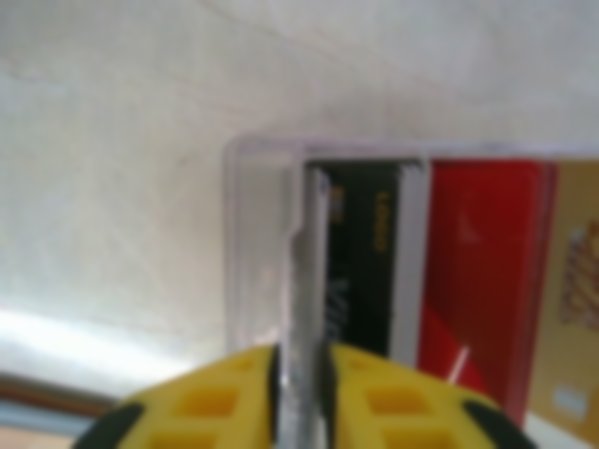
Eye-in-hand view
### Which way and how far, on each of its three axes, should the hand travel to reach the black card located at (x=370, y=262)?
Looks like 2 centimeters right, 2 centimeters up and 2 centimeters forward.

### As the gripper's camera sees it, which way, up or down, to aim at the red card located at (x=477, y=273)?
Go up.

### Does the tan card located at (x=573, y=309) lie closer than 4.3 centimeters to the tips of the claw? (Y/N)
N

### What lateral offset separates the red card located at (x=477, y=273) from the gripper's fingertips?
Something like 5 centimeters right.

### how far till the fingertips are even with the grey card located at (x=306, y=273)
1 centimeter along the approach axis.

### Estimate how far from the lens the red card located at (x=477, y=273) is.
Roughly 10 centimeters from the viewpoint.

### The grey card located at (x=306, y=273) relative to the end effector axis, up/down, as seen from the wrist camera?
It's 2 centimeters up.

